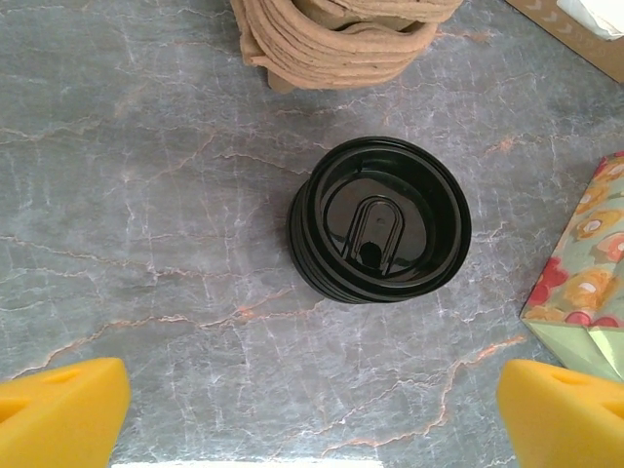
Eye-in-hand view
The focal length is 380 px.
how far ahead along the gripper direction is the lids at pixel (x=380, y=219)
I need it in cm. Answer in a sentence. The forward offset of the lids at pixel (x=380, y=219) from the gripper's fingertips along the gripper's pointing direction is 13.3 centimetres.
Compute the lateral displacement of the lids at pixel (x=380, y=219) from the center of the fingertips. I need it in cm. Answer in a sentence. The side offset from the fingertips to the lids at pixel (x=380, y=219) works out to 3.9 centimetres to the right.
